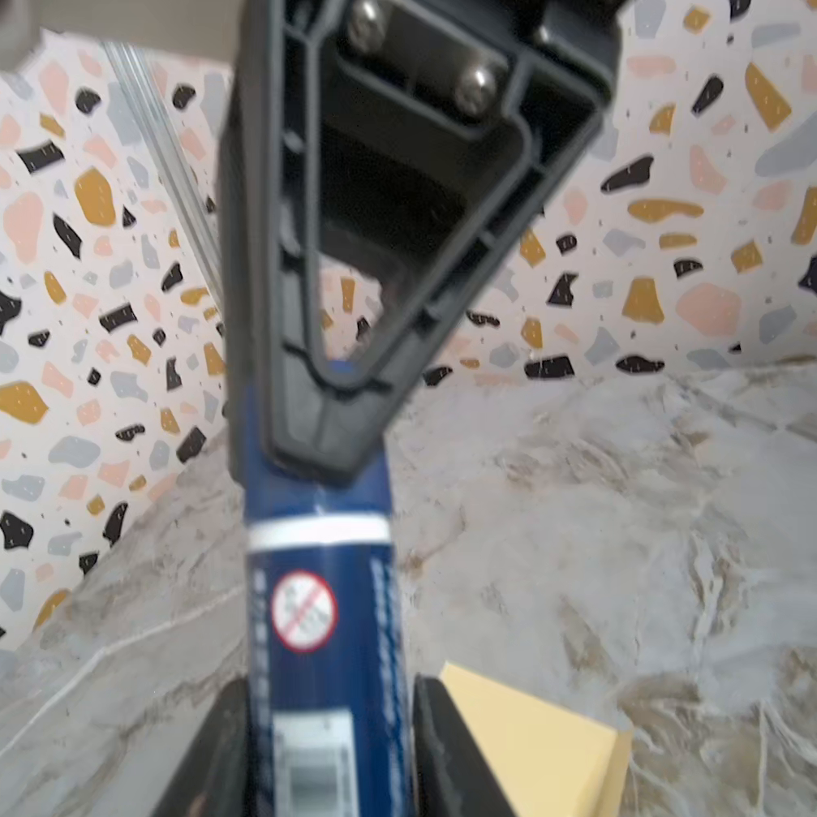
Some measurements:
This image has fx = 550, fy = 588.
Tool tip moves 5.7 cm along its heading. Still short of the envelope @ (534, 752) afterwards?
Yes.

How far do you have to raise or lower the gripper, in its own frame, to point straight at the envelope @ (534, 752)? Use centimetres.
Approximately 21.7 cm down.

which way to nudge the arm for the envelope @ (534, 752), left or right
Right!

